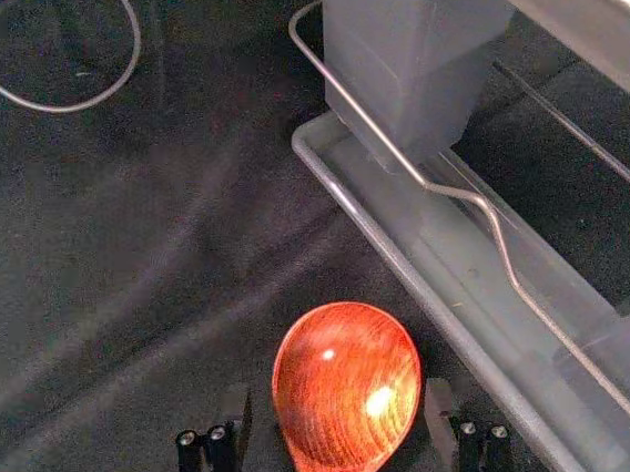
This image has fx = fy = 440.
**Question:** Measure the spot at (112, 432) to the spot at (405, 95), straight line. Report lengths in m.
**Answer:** 0.191 m

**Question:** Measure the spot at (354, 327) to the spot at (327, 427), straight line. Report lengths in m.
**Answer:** 0.042 m

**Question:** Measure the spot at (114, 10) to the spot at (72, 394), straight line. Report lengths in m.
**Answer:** 0.269 m

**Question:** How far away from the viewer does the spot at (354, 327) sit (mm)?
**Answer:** 186 mm

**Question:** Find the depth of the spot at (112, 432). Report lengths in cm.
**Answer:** 19.5 cm

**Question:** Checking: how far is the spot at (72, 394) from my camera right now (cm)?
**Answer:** 20.2 cm

